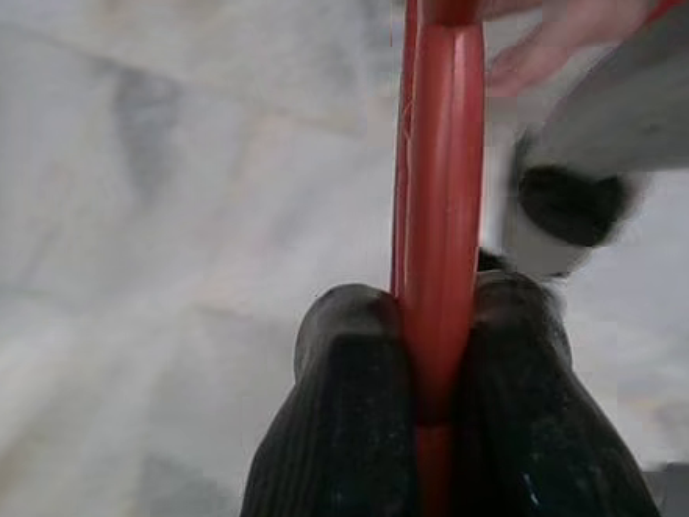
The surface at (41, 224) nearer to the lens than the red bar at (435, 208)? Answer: no
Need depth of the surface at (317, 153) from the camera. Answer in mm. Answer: about 839 millimeters
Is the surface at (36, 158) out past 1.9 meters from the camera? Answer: no
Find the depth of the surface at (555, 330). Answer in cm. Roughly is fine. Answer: about 8 centimeters
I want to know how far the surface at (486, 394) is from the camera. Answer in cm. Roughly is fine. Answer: about 6 centimeters
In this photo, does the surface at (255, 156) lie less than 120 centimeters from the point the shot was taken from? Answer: yes
